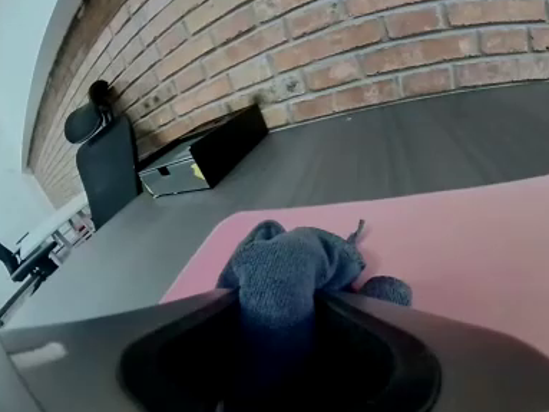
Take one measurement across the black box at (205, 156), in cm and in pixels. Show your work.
True size ≈ 31.2 cm
Edges: (146, 190), (265, 123)
Size in pixels = √((265 − 146)² + (190 − 123)²) = 137 px
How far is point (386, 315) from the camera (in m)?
0.066
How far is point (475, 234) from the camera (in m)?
0.112
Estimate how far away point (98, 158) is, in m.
0.694
